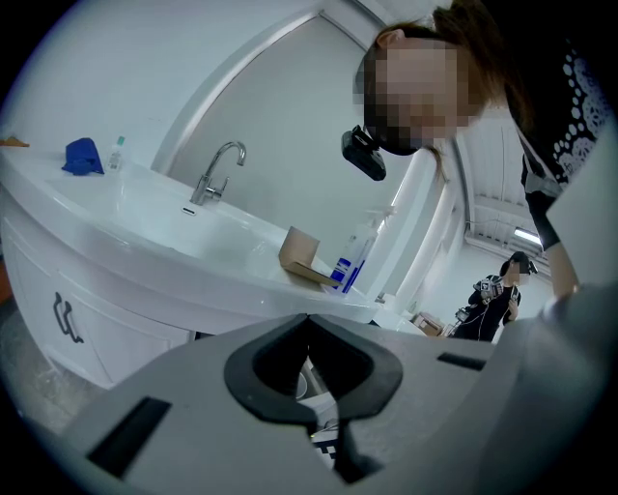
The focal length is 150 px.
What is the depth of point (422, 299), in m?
2.147
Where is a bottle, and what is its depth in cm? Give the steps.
Pixel: (351, 263)
Edge pixels: (347, 241), (368, 253)
Span in pixels = √((368 − 347)² + (253 − 241)²) = 24 px
Physical span ≈ 5.8 cm
Distance from the camera = focal length × physical span / span in pixels = 150 × 5.8 / 24 = 36.2 cm
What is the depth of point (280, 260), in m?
0.409
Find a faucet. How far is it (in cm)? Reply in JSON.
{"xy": [203, 189], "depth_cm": 44.3}
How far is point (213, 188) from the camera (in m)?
0.472
